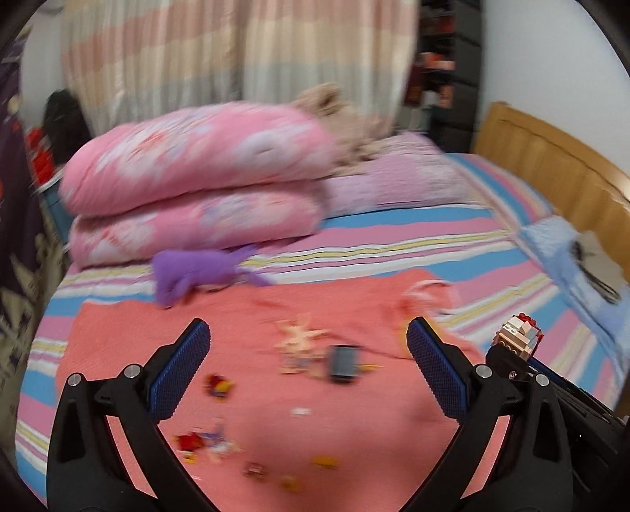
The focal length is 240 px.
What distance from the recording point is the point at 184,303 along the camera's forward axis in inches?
16.25

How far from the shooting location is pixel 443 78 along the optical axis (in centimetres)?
100.9

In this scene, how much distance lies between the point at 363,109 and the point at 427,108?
1.651 feet

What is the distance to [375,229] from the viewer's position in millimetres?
637

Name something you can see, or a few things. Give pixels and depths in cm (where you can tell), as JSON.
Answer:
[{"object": "purple plush toy", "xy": [193, 274], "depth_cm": 40.7}, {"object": "wooden headboard", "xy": [551, 158]}, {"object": "salmon cloth", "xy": [354, 425], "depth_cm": 26.9}, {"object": "striped sheet", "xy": [394, 236], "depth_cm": 61.9}, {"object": "dark block", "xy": [345, 363], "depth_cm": 30.4}]

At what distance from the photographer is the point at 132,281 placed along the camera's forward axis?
0.458m

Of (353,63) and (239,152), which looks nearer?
(239,152)

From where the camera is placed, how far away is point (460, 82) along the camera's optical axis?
947 millimetres

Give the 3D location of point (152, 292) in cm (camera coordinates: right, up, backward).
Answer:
(-34.2, -8.3, -43.9)

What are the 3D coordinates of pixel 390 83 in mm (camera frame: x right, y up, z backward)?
(430, 925, -1043)

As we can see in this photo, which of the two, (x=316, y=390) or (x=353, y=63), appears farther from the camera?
(x=353, y=63)

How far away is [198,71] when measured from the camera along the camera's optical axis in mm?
968

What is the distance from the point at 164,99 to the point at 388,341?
1521 millimetres

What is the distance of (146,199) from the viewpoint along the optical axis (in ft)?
1.394

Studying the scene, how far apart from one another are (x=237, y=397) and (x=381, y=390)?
0.697 ft

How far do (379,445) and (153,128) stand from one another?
71.4cm

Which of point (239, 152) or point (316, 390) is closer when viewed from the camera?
point (316, 390)

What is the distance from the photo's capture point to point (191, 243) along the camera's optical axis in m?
0.477
